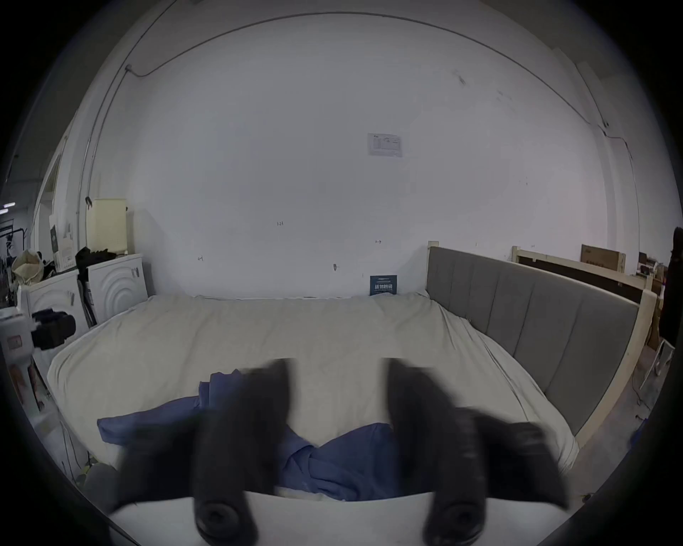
Which is further off, pixel column 427, row 199 or pixel column 320, row 319?
1: pixel column 427, row 199
2: pixel column 320, row 319
Answer: 1
Find the distance between pixel column 187, row 252 and the camera.
1: 94 in
2: 48 in
Answer: 2
Work out how far pixel column 294, row 427 is from the camera's viewpoint.
1: 5 in
2: 9 in
3: 3 in
4: 14 in
Answer: 4
Which is farther out, pixel column 202, row 331 or pixel column 268, row 138?
1: pixel column 202, row 331
2: pixel column 268, row 138
Answer: 2
